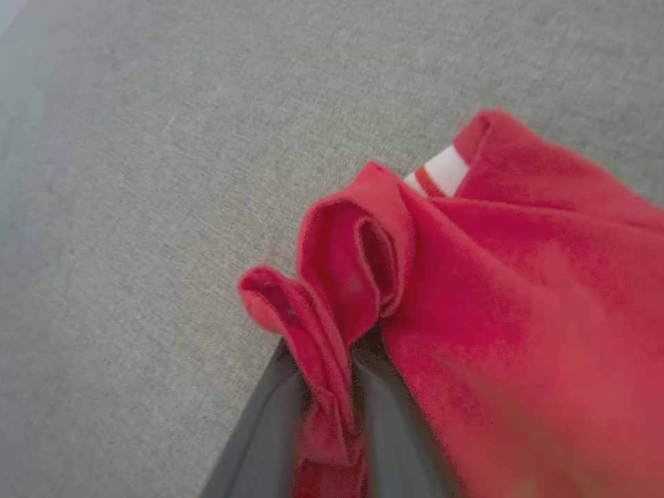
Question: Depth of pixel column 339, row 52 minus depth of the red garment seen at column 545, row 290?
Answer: I'd say 55mm.

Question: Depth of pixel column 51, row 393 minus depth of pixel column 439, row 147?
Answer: I'd say 35mm.

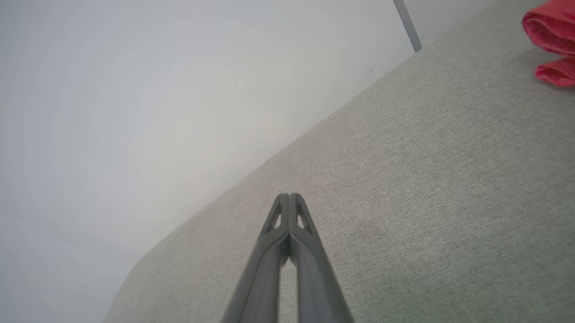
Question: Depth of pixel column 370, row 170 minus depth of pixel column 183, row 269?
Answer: I'd say -139mm.

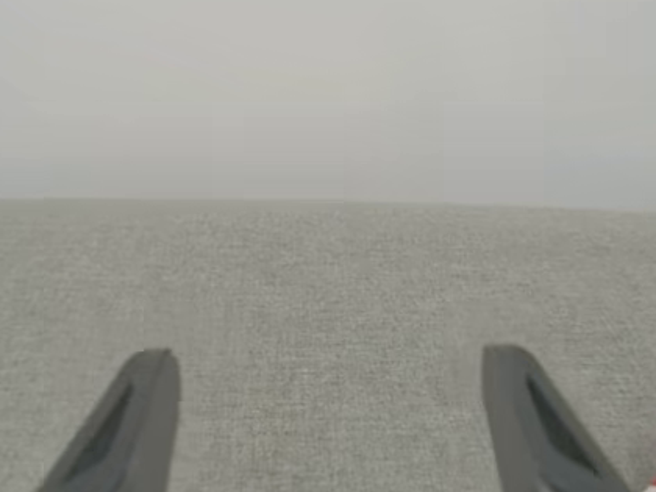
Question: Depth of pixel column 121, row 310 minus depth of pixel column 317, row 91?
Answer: I'd say -223mm.

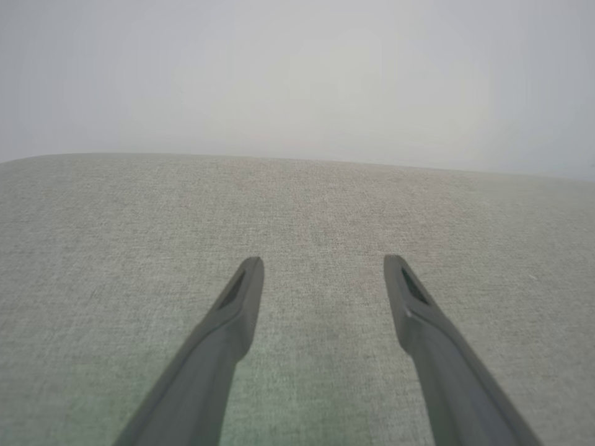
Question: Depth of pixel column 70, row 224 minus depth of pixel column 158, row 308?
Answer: I'd say 55mm.

